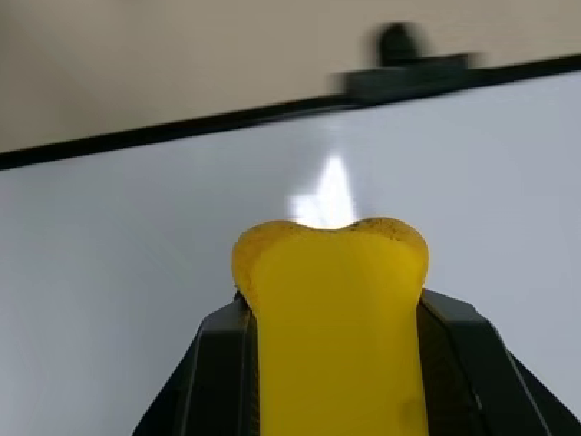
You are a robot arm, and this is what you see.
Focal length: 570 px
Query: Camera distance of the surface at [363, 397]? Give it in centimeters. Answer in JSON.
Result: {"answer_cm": 7.8}
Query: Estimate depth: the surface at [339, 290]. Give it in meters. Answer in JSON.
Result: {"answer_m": 0.088}
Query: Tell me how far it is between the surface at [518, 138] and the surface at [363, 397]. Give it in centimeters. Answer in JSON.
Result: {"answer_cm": 7.8}
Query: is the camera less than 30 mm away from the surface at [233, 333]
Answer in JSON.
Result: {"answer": false}
